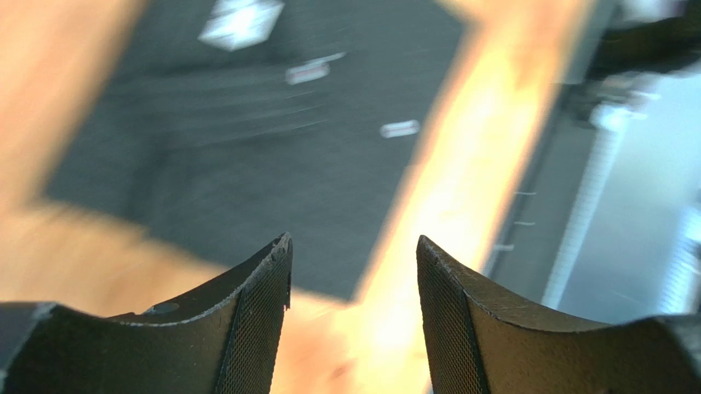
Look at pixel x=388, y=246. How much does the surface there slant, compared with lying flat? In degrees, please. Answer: 0 degrees
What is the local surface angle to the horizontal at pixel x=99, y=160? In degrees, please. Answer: 1 degree
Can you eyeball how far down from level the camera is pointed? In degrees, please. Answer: 61 degrees
